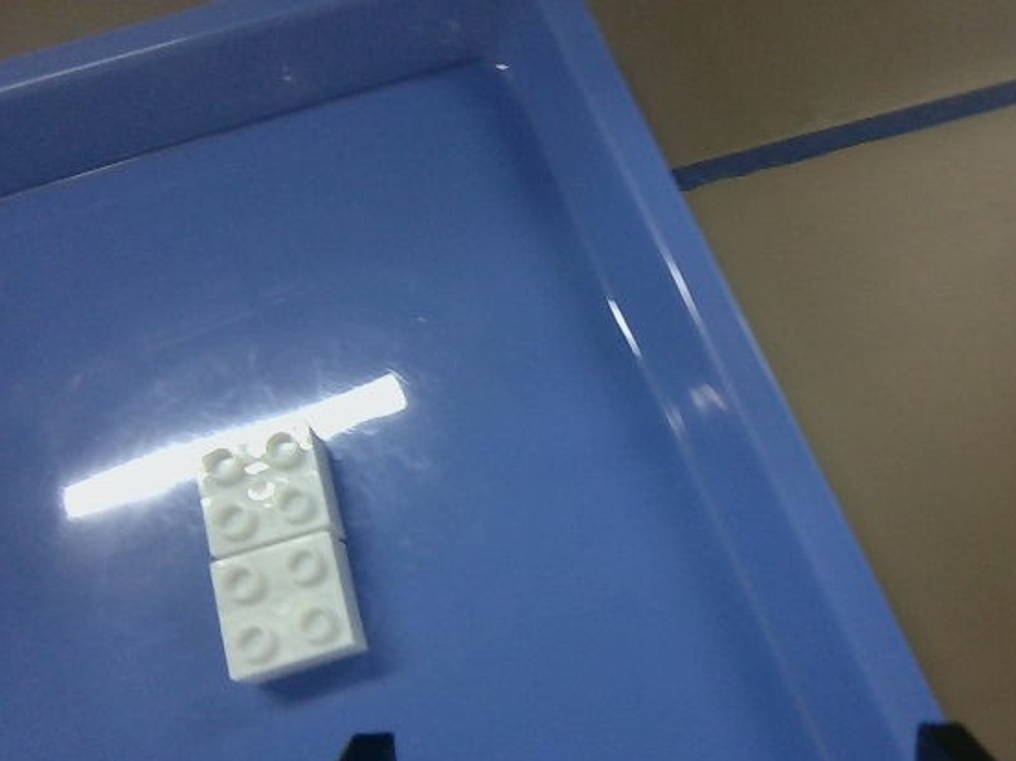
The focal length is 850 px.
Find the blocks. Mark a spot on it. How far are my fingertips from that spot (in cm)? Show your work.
Where the fingertips would meet: pixel (650, 749), depth ≈ 16.0 cm
Blocks: pixel (276, 557), depth ≈ 22.7 cm
Forward = object depth - fingertip depth = 22.7 - 16.0 = 6.7 cm
Right of the fingertips ≈ -9.5 cm
Down from the fingertips ≈ -2.7 cm
Straight-line distance = √(forward² + right² + down²) = √(6.7² + (-9.5)² + (-2.7)²) = 11.9 cm
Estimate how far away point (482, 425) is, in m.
0.26
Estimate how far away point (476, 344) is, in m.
0.27
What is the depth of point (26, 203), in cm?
27.9
